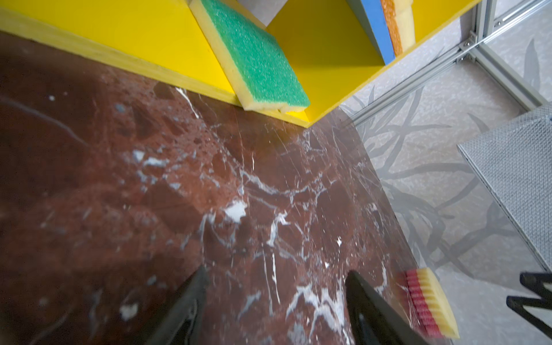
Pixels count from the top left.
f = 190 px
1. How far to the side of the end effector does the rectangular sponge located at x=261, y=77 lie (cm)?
1 cm to the left
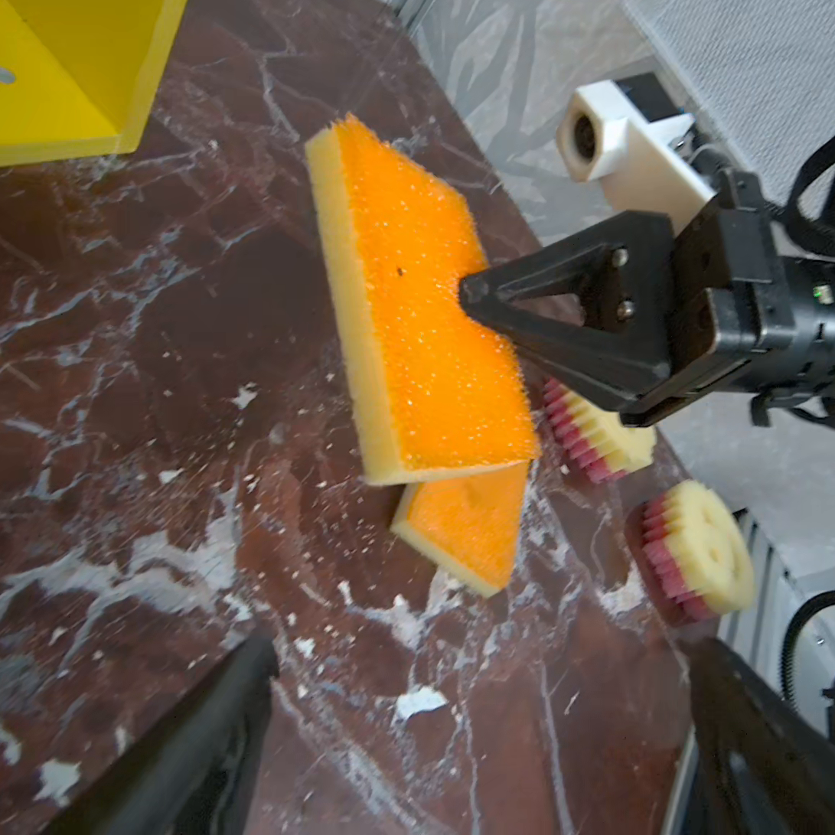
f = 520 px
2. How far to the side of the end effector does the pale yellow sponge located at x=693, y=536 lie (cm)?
17 cm to the right
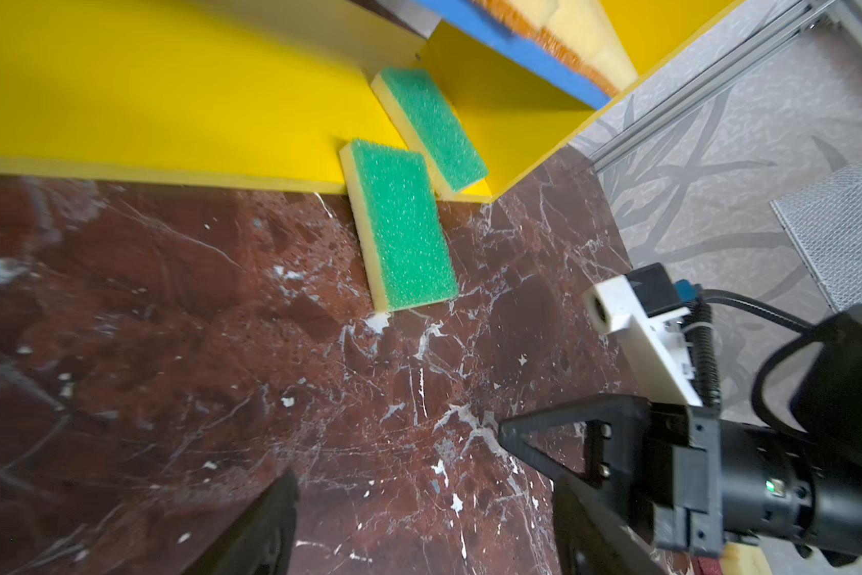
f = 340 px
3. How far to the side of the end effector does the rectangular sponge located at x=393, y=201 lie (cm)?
2 cm to the left
